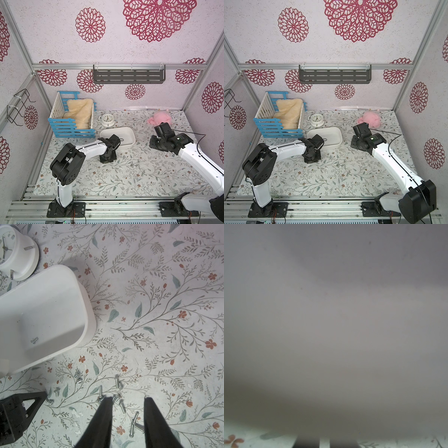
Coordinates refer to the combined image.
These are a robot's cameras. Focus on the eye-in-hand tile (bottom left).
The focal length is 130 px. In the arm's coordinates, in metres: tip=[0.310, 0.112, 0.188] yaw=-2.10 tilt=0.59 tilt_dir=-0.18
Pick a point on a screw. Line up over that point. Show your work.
Screw: pixel (49, 401)
Where the gripper would land: (146, 367)
Offset right in the image ≈ -0.241 m
Offset up in the image ≈ -0.090 m
Image right, in the arm's axes = (cos(yaw), sin(yaw)) = (cos(-2.10), sin(-2.10)) = (-0.505, -0.863)
Image up, in the arm's axes = (-sin(yaw), cos(yaw)) = (0.863, -0.505)
Move = offset right × image right + offset up × image up = -0.241 × (-0.505, -0.863) + (-0.090) × (0.863, -0.505) = (0.044, 0.253) m
Goal = tip + move = (0.310, 0.112) + (0.044, 0.253) = (0.354, 0.365) m
Distance to move = √(0.044² + 0.253²) = 0.257 m
Lined up before the move (within 0.02 m)? 0.257 ≥ 0.02, so no
